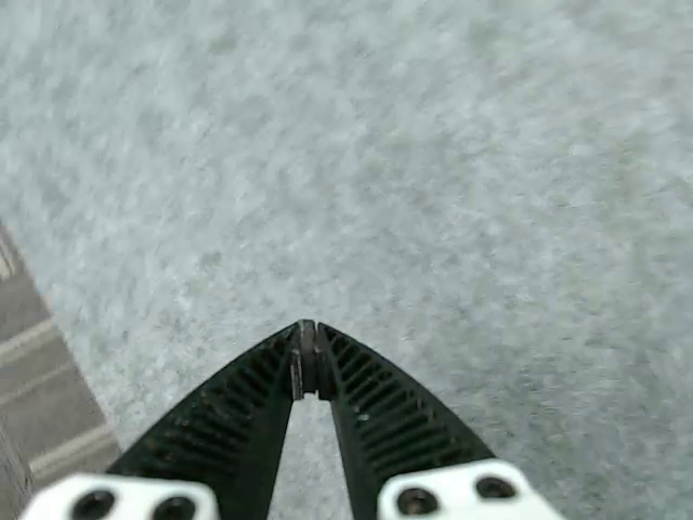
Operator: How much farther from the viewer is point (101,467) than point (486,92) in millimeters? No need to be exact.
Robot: 683 mm
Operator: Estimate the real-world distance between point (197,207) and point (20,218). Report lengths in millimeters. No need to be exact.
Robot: 86 mm
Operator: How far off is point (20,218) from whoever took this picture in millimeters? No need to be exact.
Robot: 234 mm
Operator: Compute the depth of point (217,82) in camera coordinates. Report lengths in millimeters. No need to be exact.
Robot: 226 mm
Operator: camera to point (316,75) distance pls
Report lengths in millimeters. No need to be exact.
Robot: 221 mm
